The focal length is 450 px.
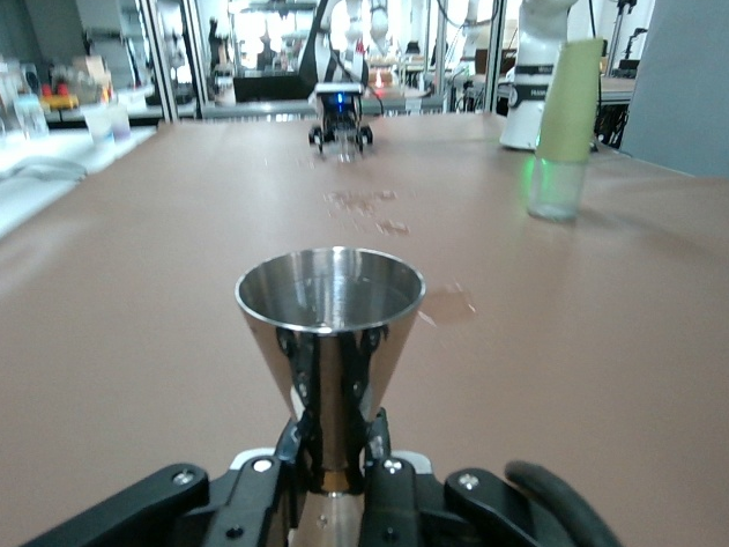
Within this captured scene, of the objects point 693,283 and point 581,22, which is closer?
point 693,283

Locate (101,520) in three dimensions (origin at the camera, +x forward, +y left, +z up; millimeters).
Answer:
(94, 56, -53)

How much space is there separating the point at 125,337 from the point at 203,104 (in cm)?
199.7

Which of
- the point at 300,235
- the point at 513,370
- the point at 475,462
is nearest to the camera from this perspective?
the point at 475,462

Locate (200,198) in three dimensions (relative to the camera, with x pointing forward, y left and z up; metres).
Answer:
(0.771, 0.282, 0.129)

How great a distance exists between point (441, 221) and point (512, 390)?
1.178 feet

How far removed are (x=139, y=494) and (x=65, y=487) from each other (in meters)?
0.21

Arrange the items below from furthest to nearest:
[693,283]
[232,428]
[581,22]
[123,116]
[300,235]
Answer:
[123,116] → [581,22] → [300,235] → [693,283] → [232,428]

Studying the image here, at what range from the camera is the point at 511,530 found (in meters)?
0.09

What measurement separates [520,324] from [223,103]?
83.86 inches

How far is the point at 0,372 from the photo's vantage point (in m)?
0.35

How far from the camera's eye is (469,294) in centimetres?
45.8

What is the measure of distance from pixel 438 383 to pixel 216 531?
10.53 inches

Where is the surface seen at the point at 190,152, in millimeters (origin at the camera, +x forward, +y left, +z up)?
(1119, 436, 303)

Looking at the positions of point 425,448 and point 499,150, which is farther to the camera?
point 499,150

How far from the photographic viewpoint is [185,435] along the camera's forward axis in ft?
0.96

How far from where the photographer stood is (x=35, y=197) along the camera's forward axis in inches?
31.83

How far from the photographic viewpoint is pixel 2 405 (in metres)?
0.32

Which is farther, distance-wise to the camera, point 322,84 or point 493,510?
point 322,84

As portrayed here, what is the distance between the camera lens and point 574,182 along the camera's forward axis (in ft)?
2.04

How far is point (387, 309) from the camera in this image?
122mm

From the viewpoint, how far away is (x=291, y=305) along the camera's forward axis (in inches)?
5.06

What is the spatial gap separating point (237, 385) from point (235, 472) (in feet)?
0.73
